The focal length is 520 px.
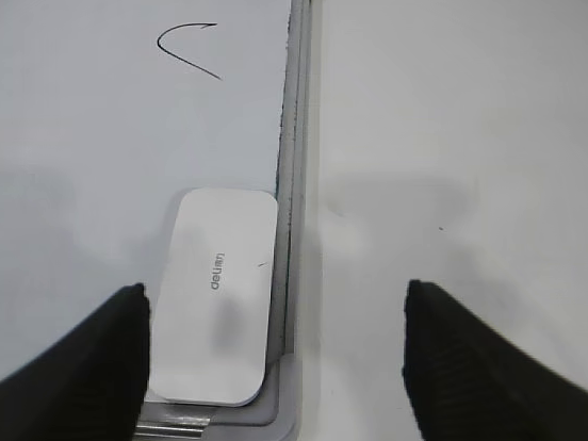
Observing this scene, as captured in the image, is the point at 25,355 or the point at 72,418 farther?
the point at 25,355

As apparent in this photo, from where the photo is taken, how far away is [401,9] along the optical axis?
1.629 feet

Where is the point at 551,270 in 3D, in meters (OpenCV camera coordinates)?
(0.168, 0.032, 0.350)

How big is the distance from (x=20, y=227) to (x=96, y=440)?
304mm

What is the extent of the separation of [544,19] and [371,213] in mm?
282

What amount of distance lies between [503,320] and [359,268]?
0.092 metres

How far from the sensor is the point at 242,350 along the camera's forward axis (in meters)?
0.275

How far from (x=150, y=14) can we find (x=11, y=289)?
28.4 centimetres

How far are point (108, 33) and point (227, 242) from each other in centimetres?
27.0

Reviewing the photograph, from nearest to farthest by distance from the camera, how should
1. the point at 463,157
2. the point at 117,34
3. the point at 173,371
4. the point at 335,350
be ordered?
the point at 173,371
the point at 335,350
the point at 463,157
the point at 117,34

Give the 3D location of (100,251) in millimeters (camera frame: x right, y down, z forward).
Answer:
(-127, 21, 341)

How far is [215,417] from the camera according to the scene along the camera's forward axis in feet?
0.910

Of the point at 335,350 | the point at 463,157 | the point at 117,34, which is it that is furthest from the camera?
the point at 117,34

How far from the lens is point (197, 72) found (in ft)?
1.436

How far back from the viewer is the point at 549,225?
1.209ft

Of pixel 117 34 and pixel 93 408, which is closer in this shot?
pixel 93 408

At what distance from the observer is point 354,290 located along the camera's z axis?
0.339m

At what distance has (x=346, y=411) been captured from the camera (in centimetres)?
30.0

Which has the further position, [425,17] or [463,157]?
[425,17]

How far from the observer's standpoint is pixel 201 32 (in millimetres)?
466

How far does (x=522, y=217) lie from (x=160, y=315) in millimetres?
254

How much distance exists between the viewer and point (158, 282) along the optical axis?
12.96 inches

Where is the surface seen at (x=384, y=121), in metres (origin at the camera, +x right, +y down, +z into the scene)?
(0.072, -0.079, 0.418)
